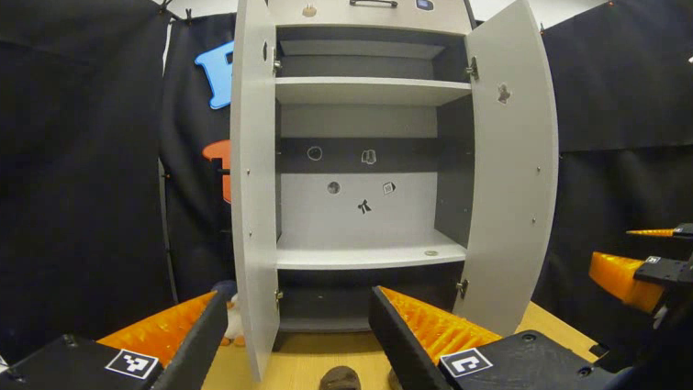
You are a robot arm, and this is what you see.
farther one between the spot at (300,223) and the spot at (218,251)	The spot at (218,251)
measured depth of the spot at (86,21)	48.4 cm
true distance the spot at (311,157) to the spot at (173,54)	84.3 cm
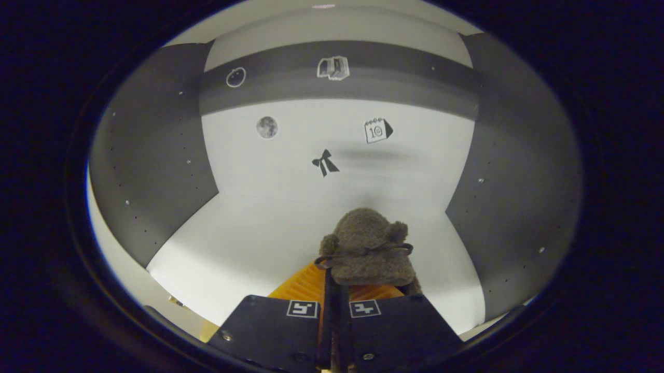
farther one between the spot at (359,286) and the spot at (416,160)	The spot at (416,160)
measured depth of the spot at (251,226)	24.5 cm
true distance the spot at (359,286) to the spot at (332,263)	2.9 cm
